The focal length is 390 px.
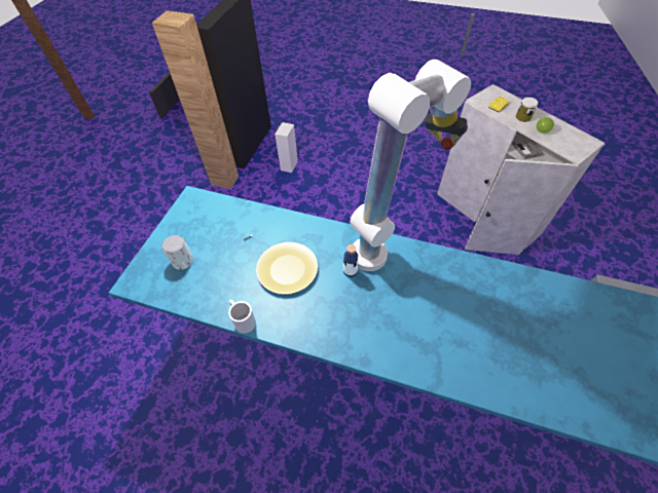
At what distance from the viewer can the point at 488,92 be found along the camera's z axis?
7.277ft

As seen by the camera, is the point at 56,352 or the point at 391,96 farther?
the point at 56,352

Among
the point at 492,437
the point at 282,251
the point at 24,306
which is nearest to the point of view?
the point at 282,251

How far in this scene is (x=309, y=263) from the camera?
1355 mm

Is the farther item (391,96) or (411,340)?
(411,340)

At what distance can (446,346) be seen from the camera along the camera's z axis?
1184 millimetres

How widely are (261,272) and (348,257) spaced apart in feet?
1.008

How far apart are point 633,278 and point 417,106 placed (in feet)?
7.412

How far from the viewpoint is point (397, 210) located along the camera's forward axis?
106.24 inches

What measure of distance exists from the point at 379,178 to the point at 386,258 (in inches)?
14.78

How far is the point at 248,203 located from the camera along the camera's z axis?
1.538 m

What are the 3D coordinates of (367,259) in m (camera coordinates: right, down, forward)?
(0.131, 0.044, 1.331)

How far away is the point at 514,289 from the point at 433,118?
628mm

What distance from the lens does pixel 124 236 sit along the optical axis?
260.1 cm

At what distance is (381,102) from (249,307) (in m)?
0.702

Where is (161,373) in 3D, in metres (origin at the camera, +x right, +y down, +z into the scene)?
(-0.882, 0.670, 2.061)

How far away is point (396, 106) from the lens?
0.861 m

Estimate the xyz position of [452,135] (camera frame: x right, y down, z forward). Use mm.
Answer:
(357, -322, 1126)

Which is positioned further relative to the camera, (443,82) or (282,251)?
(282,251)

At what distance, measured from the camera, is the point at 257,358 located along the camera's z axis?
6.882ft

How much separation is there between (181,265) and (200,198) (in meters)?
0.338

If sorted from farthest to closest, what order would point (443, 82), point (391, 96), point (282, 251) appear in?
1. point (282, 251)
2. point (443, 82)
3. point (391, 96)

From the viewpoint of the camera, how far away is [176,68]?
212.4cm
